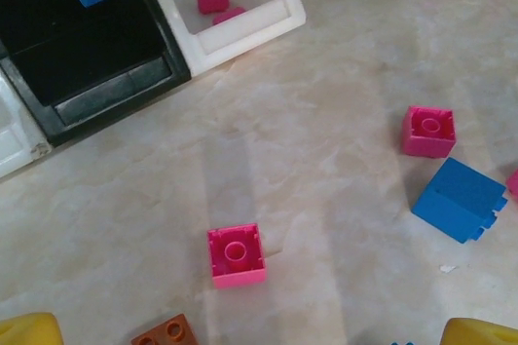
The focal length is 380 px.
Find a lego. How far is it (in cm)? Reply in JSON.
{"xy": [460, 200], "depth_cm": 23.1}
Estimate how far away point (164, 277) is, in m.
0.247
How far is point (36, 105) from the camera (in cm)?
26.5
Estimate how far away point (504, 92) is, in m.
0.321
